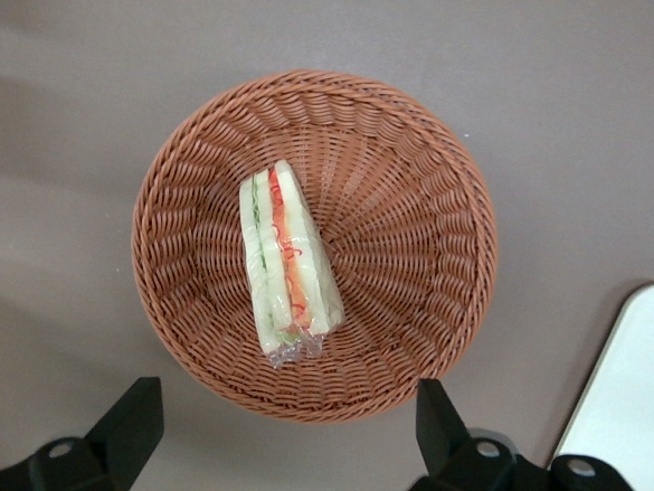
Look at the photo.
**Question:** Depth of the spot at pixel <77, 387> from the viewer? Measure in mm. A rough figure will do. Number only.
**Answer:** 444

**Question:** does the spot at pixel <613, 399> sit closer to the lens than the spot at pixel <427, 164> does
**Answer:** no

**Question:** In three-dimensional space, how far apart are the spot at pixel <427, 164> and the spot at pixel <280, 47>? Measure in mm. A rough figure will do. Number only.
**Answer:** 156

**Question:** So how far away from us is the spot at pixel <38, 176> in this picture? Measure in mm. A rough figure will do. Number only.
**Answer:** 391

